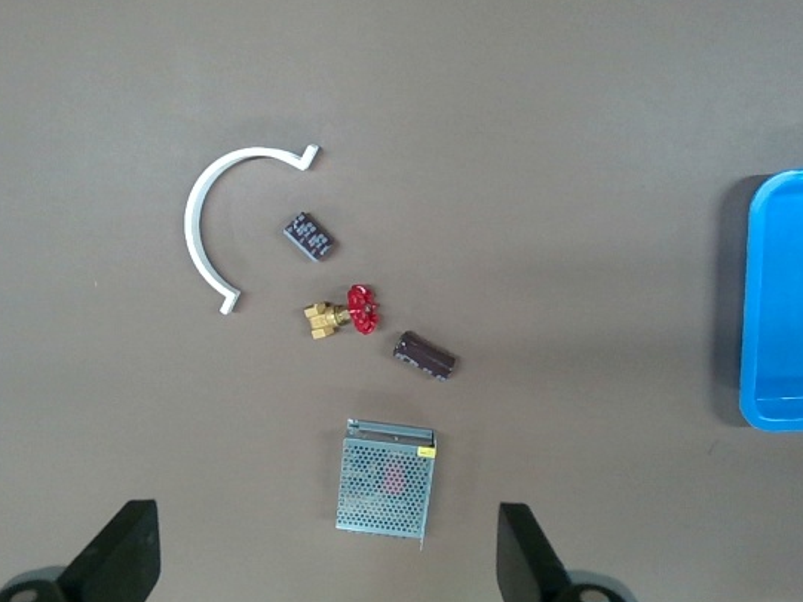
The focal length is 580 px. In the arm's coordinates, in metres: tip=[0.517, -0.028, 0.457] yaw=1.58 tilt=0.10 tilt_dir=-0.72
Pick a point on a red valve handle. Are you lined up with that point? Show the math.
Red valve handle: at (361, 300)
Where the gripper would land: (384, 304)
Error right in the image ≈ -0.021 m
Error up in the image ≈ 0.010 m
Image right, in the arm's axes = (cos(yaw), sin(yaw)) = (cos(1.58), sin(1.58)) = (-0.009, 1.000)
Image up, in the arm's axes = (-sin(yaw), cos(yaw)) = (-1.000, -0.009)
Move = error right × image right + error up × image up = -0.021 × (-0.009, 1.000) + 0.010 × (-1.000, -0.009) = (-0.010, -0.021) m
Goal = tip + move = (0.517, -0.028) + (-0.010, -0.021) = (0.507, -0.049) m
Distance to move = √((-0.010)² + (-0.021)²) = 0.023 m
Lined up (within 0.02 m)? 0.023 ≥ 0.02, so no
